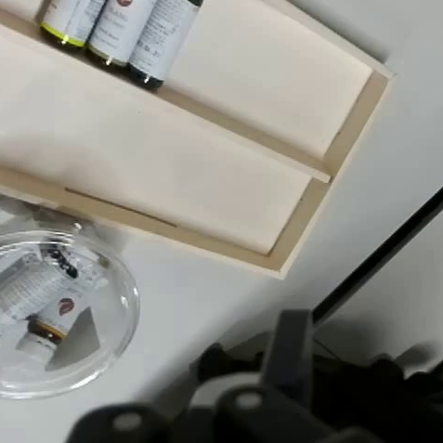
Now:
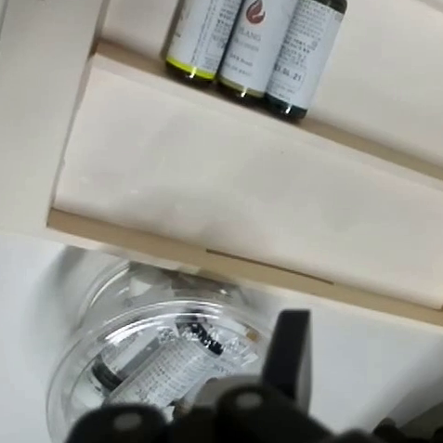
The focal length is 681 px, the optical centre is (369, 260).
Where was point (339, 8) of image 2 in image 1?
[196, 2]
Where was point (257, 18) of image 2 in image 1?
[126, 1]
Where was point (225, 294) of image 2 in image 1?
[80, 228]
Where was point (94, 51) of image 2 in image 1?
out of view
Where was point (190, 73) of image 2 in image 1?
[63, 40]
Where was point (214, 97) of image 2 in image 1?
[82, 62]
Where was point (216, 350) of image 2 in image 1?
[73, 274]
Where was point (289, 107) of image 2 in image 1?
[147, 77]
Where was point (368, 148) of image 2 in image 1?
[213, 117]
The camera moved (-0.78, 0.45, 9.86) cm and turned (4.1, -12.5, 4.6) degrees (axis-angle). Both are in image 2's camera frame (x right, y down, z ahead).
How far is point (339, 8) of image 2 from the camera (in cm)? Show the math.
In image 1: (196, 2)
Lens distortion: small
With the camera's turn undone = (196, 2) rotated by (-4.1, 12.5, -4.6) degrees = (333, 72)
Disparity in y = 72 - 8 = 64 px
Pixels from centre = 72 - 260 = -188 px
Depth = (focal length * move down - pixels from centre * move ahead) / disparity = (681 * 0.45 - (-188) * 9.86) / 64 = (306.45 - (-1853.68)) / 64 = 2160.13 / 64 = 33.8 cm
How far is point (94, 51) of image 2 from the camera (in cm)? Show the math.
In image 1: out of view, so can't triangulate
Depth by eye ≈ 31.2 cm
